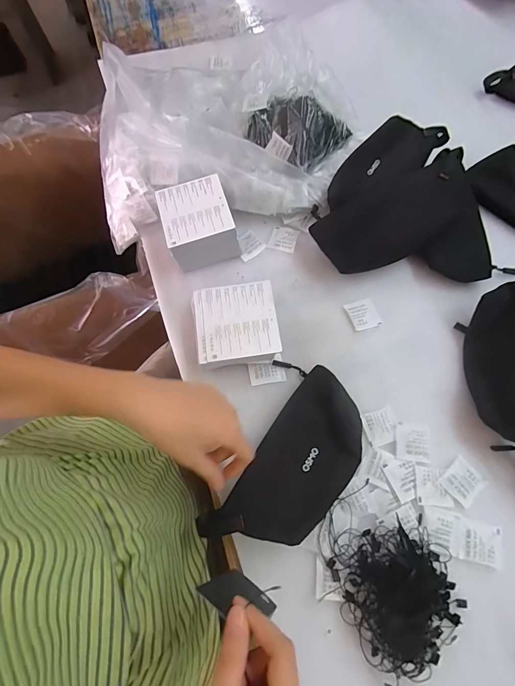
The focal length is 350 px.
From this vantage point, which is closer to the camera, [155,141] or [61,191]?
[155,141]

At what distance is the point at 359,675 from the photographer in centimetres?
32.2

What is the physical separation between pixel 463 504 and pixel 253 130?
57.7 centimetres

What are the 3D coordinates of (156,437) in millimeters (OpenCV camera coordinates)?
(-87, 82, 301)

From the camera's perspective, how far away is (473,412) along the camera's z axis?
1.341 ft

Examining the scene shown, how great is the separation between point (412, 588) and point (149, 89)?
2.453 ft

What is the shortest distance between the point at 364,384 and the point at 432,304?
144 millimetres

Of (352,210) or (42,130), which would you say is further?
(42,130)

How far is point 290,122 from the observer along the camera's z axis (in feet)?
1.630

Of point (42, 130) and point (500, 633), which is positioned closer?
point (500, 633)

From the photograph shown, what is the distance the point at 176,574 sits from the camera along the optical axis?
34.6 cm

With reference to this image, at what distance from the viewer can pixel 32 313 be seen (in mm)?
686

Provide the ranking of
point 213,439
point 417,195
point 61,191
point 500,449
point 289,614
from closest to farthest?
point 213,439 → point 289,614 → point 500,449 → point 417,195 → point 61,191

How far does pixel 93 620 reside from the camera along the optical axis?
25.8 cm

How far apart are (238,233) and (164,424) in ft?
1.062

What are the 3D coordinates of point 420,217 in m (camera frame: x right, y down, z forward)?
(0.210, -0.162, 0.449)

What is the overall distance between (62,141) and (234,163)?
2.168 ft

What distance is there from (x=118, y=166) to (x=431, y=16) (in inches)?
27.13

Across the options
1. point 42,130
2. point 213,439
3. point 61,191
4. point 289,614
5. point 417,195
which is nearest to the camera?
point 213,439

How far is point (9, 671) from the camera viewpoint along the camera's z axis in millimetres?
196

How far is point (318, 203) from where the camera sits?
0.509 meters

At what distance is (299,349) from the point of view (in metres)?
0.447

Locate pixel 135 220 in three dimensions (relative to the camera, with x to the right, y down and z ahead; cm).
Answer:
(-18.5, -18.5, 52.7)
